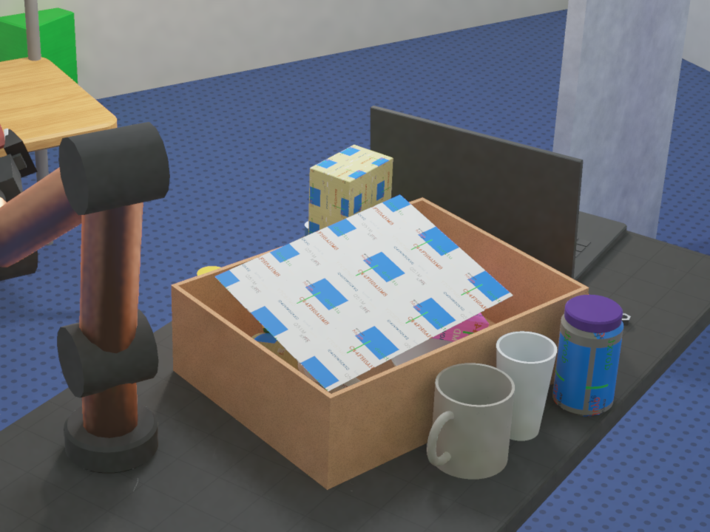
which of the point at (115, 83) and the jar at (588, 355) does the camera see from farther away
the point at (115, 83)
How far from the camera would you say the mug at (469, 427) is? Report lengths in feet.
5.6 feet
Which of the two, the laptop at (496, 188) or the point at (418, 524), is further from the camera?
the laptop at (496, 188)
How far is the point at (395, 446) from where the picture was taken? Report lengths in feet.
5.8 feet
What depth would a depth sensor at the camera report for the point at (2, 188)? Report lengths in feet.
6.1 feet
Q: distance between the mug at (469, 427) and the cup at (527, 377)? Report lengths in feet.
0.3 feet
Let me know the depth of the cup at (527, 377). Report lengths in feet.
5.7 feet
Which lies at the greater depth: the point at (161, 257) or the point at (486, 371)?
the point at (161, 257)
